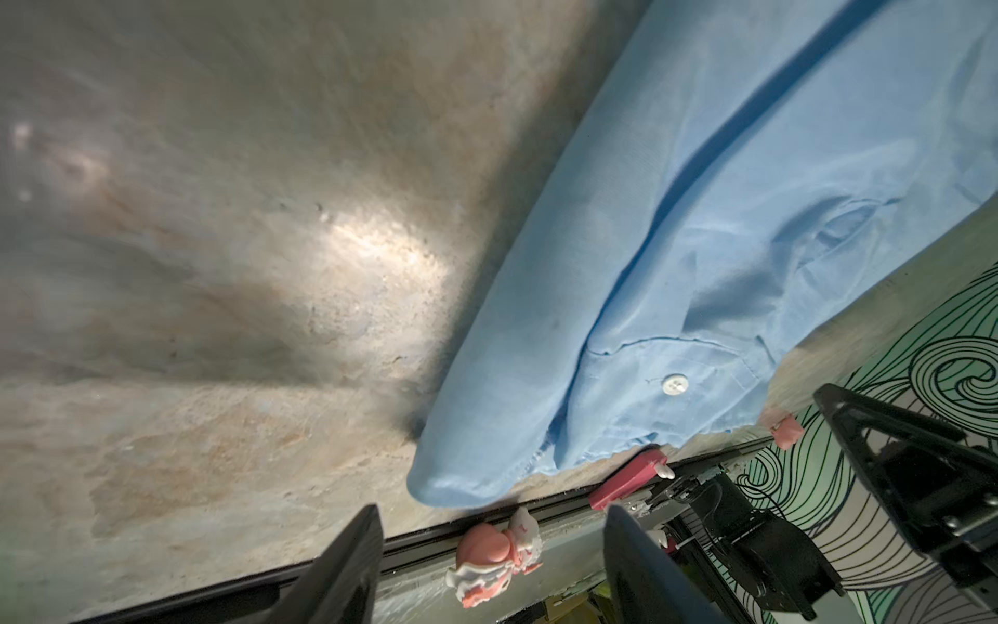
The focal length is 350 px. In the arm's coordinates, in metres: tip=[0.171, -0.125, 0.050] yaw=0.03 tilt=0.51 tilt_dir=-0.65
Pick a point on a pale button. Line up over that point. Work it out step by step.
Pale button: pixel (677, 384)
Going straight down, the gripper lands at: (435, 382)
Offset right in the image: about 0.100 m
Offset up in the image: about -0.025 m
Image right, in the arm's axes = (cos(yaw), sin(yaw)) = (cos(0.03), sin(0.03)) = (1.000, 0.030)
Image up, in the arm's axes = (-sin(yaw), cos(yaw)) = (-0.030, 1.000)
Move = offset right * image right + offset up * image up = 0.100 * (1.000, 0.030) + (-0.025) * (-0.030, 1.000) = (0.101, -0.022) m
Goal = tip + move = (0.171, -0.125) + (0.101, -0.022) = (0.272, -0.147) m
Length of the move = sqrt(0.101^2 + (-0.022)^2) = 0.103 m
Already lined up (within 0.02 m)? 0.103 >= 0.02, so no
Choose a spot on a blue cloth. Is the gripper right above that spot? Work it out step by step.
Blue cloth: pixel (781, 148)
Going straight down, the gripper lands at: (435, 382)
Offset right in the image: about 0.089 m
Offset up in the image: about 0.070 m
Image right, in the arm's axes = (cos(yaw), sin(yaw)) = (cos(0.03), sin(0.03)) = (1.000, 0.030)
Image up, in the arm's axes = (-sin(yaw), cos(yaw)) = (-0.030, 1.000)
Move = offset right * image right + offset up * image up = 0.089 * (1.000, 0.030) + 0.070 * (-0.030, 1.000) = (0.087, 0.073) m
Goal = tip + move = (0.171, -0.125) + (0.087, 0.073) = (0.258, -0.052) m
Length of the move = sqrt(0.087^2 + 0.073^2) = 0.114 m
Lined up (within 0.02 m)? 0.114 >= 0.02, so no
